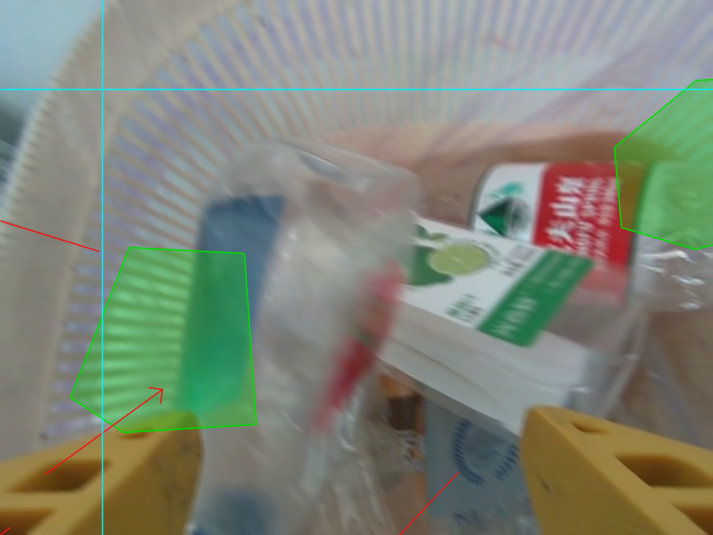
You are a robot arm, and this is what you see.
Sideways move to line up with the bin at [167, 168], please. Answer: left: 6.3 cm
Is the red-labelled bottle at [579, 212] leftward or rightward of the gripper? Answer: right
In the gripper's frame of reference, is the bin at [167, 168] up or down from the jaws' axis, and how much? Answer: up: 4.0 cm
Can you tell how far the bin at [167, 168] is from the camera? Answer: 14.2 cm
